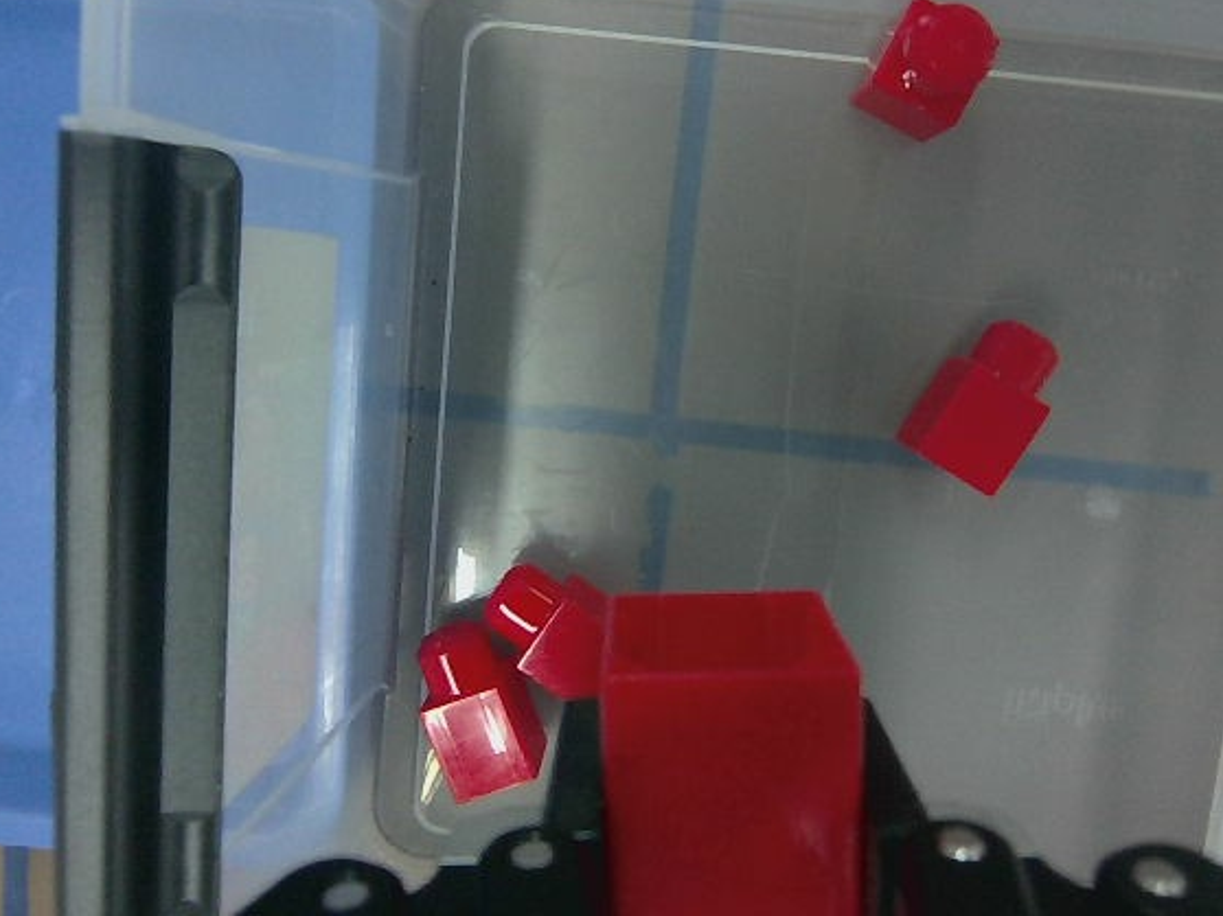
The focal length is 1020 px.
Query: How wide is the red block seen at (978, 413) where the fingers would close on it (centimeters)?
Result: Approx. 3.9 centimeters
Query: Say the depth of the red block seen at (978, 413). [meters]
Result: Approx. 0.337 meters
